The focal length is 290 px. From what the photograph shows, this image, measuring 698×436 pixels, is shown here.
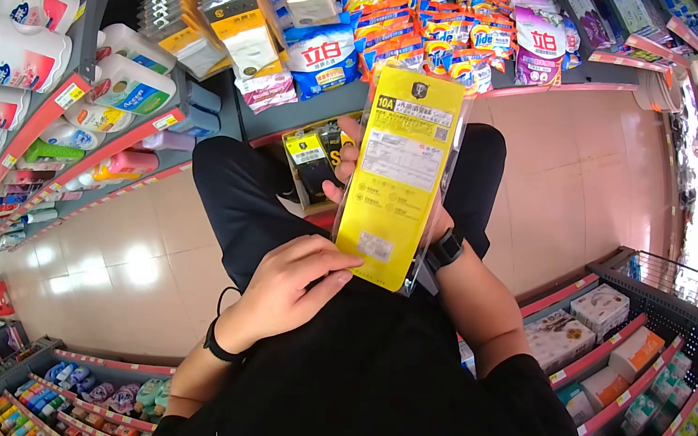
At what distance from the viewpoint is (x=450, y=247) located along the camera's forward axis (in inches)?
13.63

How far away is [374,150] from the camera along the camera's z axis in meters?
0.298

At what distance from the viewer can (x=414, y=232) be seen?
30.2cm

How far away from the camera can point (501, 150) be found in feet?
1.784

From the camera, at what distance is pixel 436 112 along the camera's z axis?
0.271 meters

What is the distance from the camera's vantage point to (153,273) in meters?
1.202

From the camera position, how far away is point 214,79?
762 millimetres

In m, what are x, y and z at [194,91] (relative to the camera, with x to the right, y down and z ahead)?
(-0.438, -0.370, 0.682)

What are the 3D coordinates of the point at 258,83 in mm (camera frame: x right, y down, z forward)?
(-270, -418, 782)

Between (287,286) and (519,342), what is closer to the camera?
(287,286)

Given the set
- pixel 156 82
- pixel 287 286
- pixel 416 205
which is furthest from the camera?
pixel 156 82

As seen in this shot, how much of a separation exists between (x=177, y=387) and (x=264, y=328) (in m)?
0.199

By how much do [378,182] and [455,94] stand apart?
0.127m

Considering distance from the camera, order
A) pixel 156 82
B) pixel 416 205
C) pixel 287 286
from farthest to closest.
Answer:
pixel 156 82 → pixel 416 205 → pixel 287 286

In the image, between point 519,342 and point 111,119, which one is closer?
point 519,342

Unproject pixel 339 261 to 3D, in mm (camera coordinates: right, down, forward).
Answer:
(-10, 44, 288)

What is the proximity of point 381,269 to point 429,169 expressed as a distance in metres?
0.123

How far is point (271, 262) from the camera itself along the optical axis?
0.925 feet

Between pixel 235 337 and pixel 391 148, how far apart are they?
26.8 cm

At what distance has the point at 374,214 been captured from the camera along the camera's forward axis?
0.312 m

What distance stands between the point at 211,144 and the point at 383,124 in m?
0.423

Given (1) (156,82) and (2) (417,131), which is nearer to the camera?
(2) (417,131)

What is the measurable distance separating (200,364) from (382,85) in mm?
398
